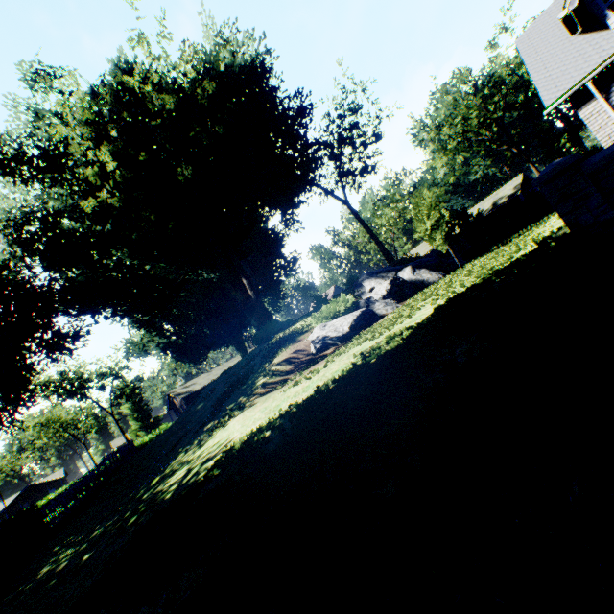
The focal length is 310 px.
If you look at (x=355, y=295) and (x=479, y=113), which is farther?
(x=479, y=113)

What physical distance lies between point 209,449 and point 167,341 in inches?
1392

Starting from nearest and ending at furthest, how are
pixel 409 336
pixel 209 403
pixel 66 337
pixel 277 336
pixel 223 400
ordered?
pixel 409 336 → pixel 223 400 → pixel 209 403 → pixel 277 336 → pixel 66 337

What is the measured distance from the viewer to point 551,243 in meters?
4.83

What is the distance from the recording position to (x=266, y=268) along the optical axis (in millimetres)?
47844

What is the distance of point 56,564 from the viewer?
8.38 metres

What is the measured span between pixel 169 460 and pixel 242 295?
21.8 meters

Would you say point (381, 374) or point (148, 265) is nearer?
point (381, 374)

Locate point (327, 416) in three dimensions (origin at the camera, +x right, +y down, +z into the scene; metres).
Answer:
(0.29, 1.57, 4.38)

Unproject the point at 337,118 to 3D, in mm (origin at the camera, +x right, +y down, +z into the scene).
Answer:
(3156, -19688, 32062)

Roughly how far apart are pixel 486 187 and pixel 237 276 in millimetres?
74643

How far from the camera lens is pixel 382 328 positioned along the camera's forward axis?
9133mm

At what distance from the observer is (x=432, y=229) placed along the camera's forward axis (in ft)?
54.0

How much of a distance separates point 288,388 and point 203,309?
39477mm

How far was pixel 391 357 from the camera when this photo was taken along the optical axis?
4883mm

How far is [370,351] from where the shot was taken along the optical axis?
6.15m

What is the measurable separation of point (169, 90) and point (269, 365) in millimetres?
21747

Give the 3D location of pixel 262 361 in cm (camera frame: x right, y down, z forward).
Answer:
(-257, 312, 1766)

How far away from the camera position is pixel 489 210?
3925 cm

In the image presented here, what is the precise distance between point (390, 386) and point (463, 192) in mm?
91113

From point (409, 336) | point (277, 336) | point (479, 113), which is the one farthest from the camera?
point (479, 113)

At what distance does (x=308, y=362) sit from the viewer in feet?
43.5

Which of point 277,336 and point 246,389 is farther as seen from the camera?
point 277,336
